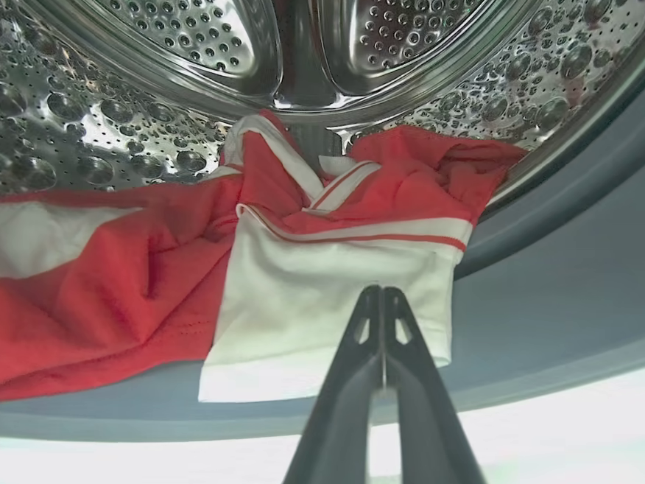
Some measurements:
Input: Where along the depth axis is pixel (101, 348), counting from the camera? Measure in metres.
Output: about 0.153 m
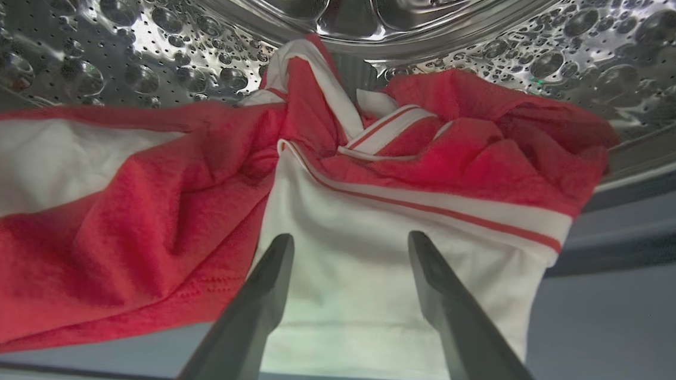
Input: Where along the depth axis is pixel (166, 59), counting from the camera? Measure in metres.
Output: about 0.272 m
